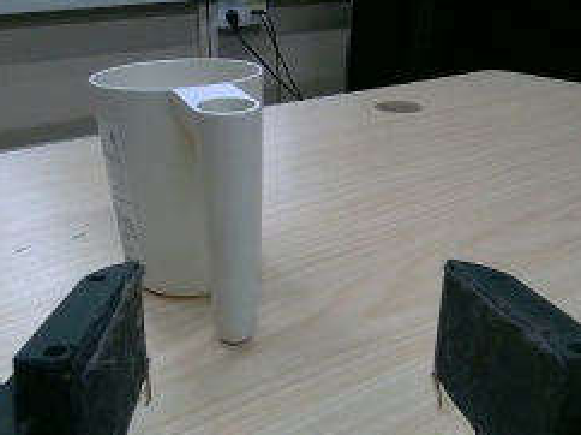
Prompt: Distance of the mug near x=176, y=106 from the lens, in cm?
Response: 19.9

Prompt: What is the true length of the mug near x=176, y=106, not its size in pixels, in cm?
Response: 11.8

